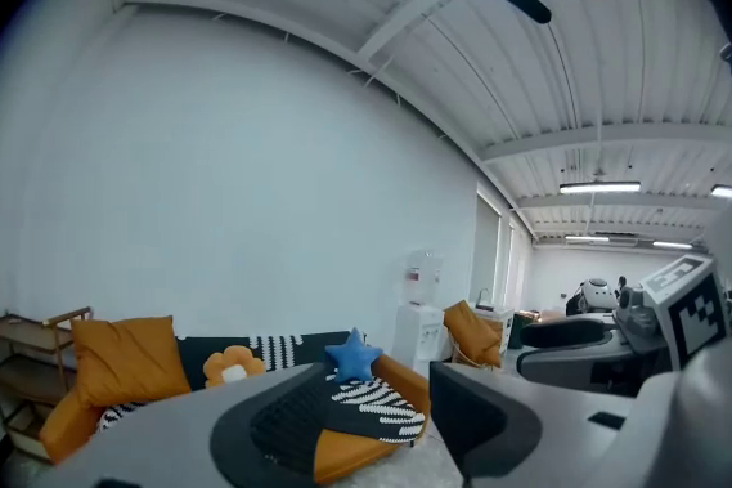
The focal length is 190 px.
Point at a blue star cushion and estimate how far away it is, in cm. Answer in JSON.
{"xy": [351, 356], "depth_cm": 113.8}
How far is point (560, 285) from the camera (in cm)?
386.2
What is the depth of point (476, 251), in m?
2.74
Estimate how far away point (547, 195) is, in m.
2.94
